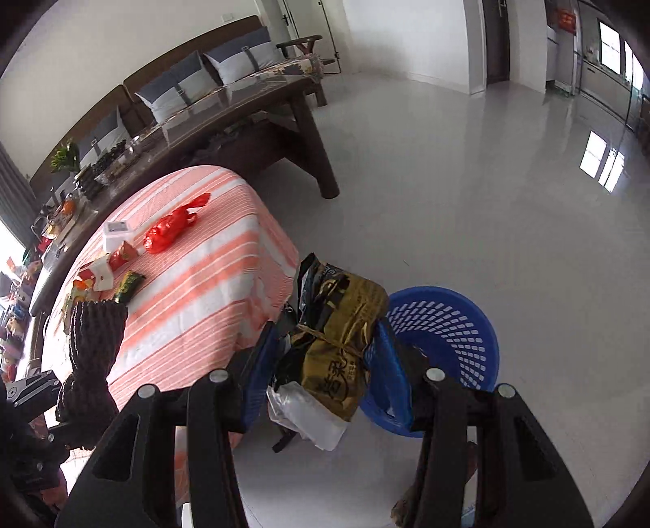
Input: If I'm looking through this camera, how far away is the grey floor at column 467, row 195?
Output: 33.6 inches
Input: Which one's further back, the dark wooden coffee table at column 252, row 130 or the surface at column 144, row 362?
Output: the dark wooden coffee table at column 252, row 130
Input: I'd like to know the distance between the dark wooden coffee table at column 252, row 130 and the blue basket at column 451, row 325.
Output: 40.3 inches
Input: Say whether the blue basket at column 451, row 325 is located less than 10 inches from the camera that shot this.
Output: no
